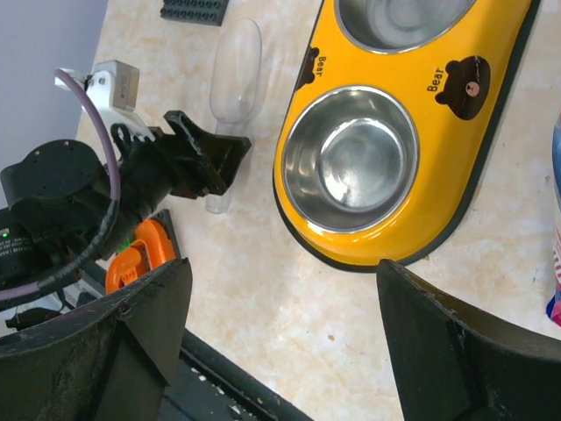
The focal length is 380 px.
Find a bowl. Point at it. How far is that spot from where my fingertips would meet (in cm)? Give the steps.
Where the fingertips would meet: at (281, 265), depth ≈ 14.9 cm
Bowl: at (349, 161), depth ≈ 39.3 cm
Forward = object depth − fingertip depth = 39.3 − 14.9 = 24.4 cm
Right of the fingertips ≈ 6.4 cm
Down from the fingertips ≈ -7.4 cm
Straight-line distance = √(forward² + right² + down²) = √(24.4² + 6.4² + (-7.4)²) = 26.3 cm
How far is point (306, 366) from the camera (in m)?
0.413
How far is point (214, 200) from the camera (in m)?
0.458
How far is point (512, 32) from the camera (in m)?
0.316
